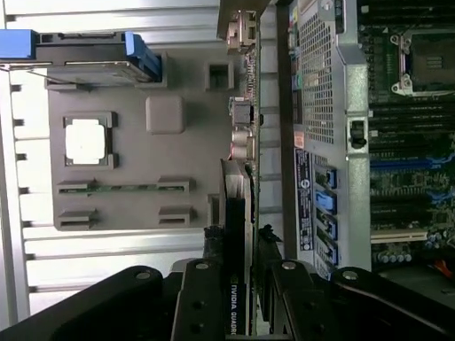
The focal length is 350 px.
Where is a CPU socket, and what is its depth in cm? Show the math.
Pixel: (434, 55)
Opposite edges: (431, 29), (433, 94)
Size in pixels = sqrt((433 - 431)^2 + (94 - 29)^2) = 65 px
True size: about 7.5 cm
Distance from the camera = focal length * true size / size in pixels = 350 * 7.5 / 65 = 40.4 cm
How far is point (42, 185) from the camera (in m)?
0.410
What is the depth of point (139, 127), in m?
0.402
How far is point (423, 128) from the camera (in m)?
0.399
